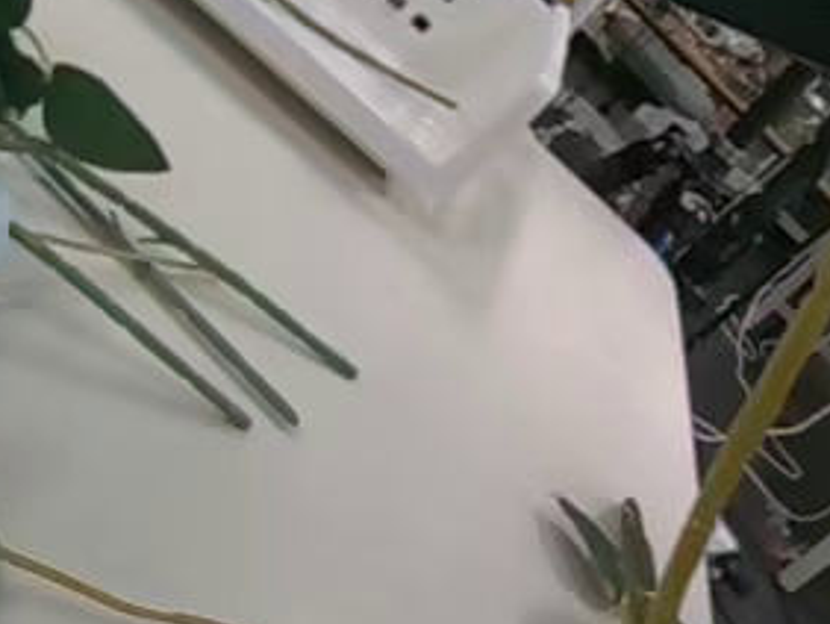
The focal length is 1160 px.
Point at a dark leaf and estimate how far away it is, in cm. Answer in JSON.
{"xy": [83, 116], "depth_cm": 43.5}
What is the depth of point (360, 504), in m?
0.470
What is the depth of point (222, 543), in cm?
39.6
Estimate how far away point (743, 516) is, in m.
2.933
